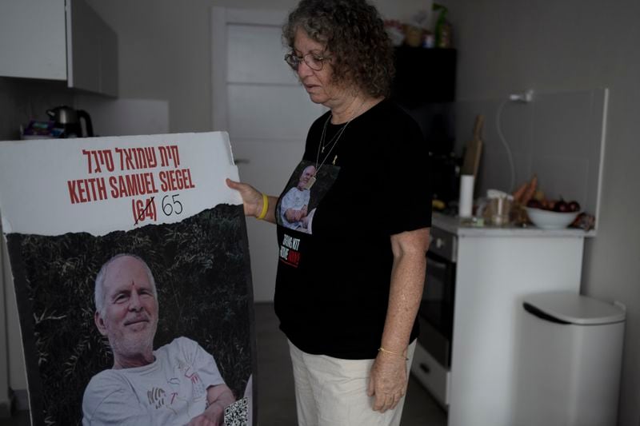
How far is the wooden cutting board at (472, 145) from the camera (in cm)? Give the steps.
Edges: (480, 115), (468, 175)
Actual span ≈ 33.7 cm
Span in pixels = √((480 - 468)² + (175 - 115)²) = 61 px
Focal length ≈ 590 px
Depth = focal length × actual span / span in pixels = 590 × 33.7 / 61 = 326.0 cm
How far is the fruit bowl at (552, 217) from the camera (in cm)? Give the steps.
Edges: (525, 209), (579, 214)
Actual span ≈ 21.7 cm
Span in pixels = √((579 - 525)² + (214 - 209)²) = 54 px
Depth = focal length × actual span / span in pixels = 590 × 21.7 / 54 = 237.1 cm
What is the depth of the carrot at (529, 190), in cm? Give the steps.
Edges: (536, 175), (522, 205)
Actual span ≈ 14.6 cm
Span in pixels = √((536 - 522)² + (205 - 175)²) = 33 px
Depth = focal length × actual span / span in pixels = 590 × 14.6 / 33 = 261.0 cm
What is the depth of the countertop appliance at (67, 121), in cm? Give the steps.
Edges: (49, 119), (91, 119)
Actual span ≈ 20.3 cm
Span in pixels = 91 - 49 = 42 px
Depth = focal length × actual span / span in pixels = 590 × 20.3 / 42 = 285.2 cm
